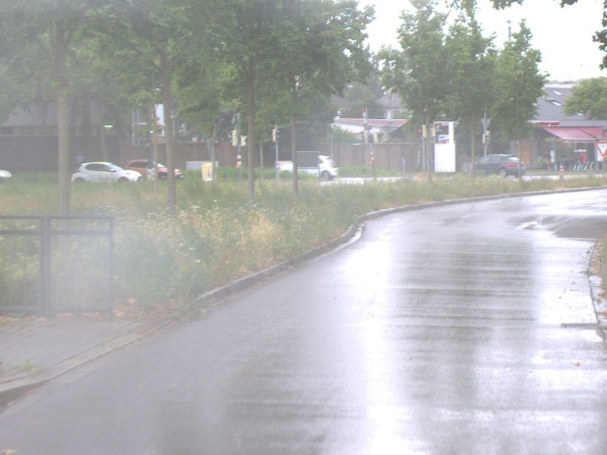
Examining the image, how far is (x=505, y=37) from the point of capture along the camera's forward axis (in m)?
65.4

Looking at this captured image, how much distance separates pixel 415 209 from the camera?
4863 cm

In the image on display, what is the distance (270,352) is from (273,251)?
27.6 feet

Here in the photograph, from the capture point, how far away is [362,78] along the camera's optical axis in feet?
112

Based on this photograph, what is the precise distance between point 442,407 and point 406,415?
0.41 metres

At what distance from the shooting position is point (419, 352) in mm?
14457

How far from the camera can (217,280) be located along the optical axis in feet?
57.9

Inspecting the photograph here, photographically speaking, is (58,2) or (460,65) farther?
(460,65)

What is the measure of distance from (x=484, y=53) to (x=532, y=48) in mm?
14252

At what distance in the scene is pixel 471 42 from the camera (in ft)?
195

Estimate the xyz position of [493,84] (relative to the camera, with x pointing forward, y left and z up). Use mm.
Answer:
(65616, -6826, 5125)

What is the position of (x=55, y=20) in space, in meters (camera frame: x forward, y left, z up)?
(19.66, 2.66, 2.22)

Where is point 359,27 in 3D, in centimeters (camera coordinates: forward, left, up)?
(3982, -122, 434)

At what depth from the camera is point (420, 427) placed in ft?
34.4

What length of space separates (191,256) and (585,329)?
4.50 m

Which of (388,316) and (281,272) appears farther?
(281,272)

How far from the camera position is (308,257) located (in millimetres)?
24961

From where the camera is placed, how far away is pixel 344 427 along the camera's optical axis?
34.6 feet

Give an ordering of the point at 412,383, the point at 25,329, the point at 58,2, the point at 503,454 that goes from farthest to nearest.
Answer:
the point at 58,2 > the point at 25,329 > the point at 412,383 > the point at 503,454

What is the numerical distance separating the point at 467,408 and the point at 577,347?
3.93m

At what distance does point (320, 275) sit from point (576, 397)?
1079cm

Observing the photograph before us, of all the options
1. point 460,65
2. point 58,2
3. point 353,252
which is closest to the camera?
point 58,2
